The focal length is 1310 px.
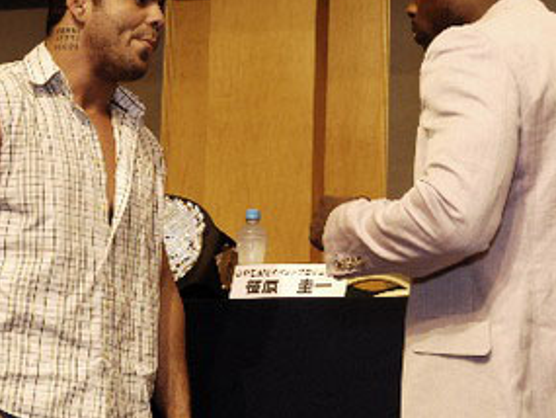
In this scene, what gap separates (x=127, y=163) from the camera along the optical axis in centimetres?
234

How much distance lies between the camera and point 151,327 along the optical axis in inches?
90.3

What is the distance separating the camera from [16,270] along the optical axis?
83.3 inches

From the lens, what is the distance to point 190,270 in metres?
2.74

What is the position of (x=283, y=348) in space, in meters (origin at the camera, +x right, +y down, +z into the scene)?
(0.01, 0.26, 2.43)

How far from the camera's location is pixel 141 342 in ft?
7.41

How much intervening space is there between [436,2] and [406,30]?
2211mm

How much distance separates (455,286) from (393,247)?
106 mm

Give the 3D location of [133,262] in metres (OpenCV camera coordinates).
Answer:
(-0.25, 0.09, 2.29)

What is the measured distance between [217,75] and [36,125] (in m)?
2.18

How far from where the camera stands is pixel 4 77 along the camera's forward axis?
226 centimetres

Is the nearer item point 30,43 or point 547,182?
point 547,182

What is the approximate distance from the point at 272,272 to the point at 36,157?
2.85 feet

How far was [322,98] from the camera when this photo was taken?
434cm

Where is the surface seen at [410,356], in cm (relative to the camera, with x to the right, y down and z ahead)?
(19, 21, 191)

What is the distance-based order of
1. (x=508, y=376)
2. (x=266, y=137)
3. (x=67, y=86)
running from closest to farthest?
1. (x=508, y=376)
2. (x=67, y=86)
3. (x=266, y=137)

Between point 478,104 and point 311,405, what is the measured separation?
0.78m

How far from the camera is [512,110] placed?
1.84 m

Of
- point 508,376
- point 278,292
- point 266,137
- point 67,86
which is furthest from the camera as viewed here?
point 266,137

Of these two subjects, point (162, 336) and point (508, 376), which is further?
point (162, 336)

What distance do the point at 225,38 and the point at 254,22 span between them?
0.11m

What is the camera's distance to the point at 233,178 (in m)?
4.30

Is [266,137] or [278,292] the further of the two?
[266,137]
